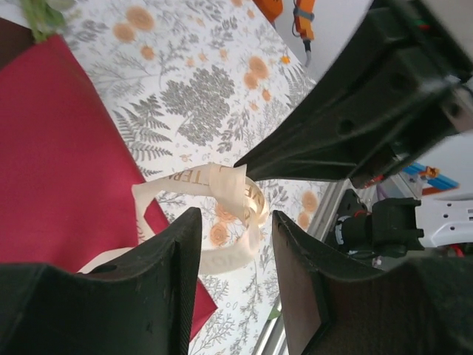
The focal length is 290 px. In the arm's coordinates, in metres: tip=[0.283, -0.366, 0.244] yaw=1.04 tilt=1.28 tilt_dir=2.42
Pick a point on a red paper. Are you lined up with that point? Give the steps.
Red paper: at (69, 170)
Spot straight below the gripper: (127, 252)
Offset right in the picture ≈ -0.076 m
Offset up in the picture ≈ 0.070 m
Picture right, in the arm's axes = (cos(yaw), sin(yaw)) = (cos(1.04), sin(1.04)) = (0.506, 0.862)
Picture up, in the arm's axes = (-sin(yaw), cos(yaw)) = (-0.862, 0.506)
Move = offset right × picture right + offset up × picture up = -0.076 × (0.506, 0.862) + 0.070 × (-0.862, 0.506) = (-0.099, -0.030) m
New position = tip + move = (0.283, -0.366) + (-0.099, -0.030) = (0.184, -0.396) m
Distance to move = √((-0.099)² + (-0.030)²) = 0.103 m
Lined up (within 0.02 m)? 0.103 ≥ 0.02, so no
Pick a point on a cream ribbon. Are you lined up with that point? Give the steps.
Cream ribbon: at (227, 184)
Spot straight below the gripper: (127, 252)
Offset right in the picture ≈ 0.009 m
Offset up in the picture ≈ 0.026 m
Picture right, in the arm's axes = (cos(yaw), sin(yaw)) = (cos(1.04), sin(1.04)) = (0.506, 0.862)
Picture up, in the arm's axes = (-sin(yaw), cos(yaw)) = (-0.862, 0.506)
Move = offset right × picture right + offset up × picture up = 0.009 × (0.506, 0.862) + 0.026 × (-0.862, 0.506) = (-0.018, 0.021) m
New position = tip + move = (0.283, -0.366) + (-0.018, 0.021) = (0.265, -0.345) m
Distance to move = √((-0.018)² + 0.021²) = 0.028 m
Lined up (within 0.02 m)? 0.028 ≥ 0.02, so no
